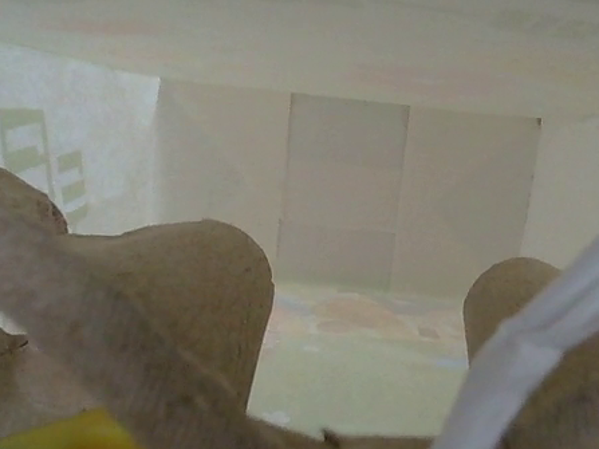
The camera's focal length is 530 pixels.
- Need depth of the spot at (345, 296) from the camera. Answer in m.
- 0.287 m.
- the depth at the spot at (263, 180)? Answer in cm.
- 28.1 cm.
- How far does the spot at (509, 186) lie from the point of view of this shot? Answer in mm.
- 270 mm.
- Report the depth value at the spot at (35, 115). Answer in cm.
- 18.0 cm.
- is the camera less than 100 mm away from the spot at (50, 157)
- No.
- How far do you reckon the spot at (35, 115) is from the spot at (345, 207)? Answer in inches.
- 5.9 in.
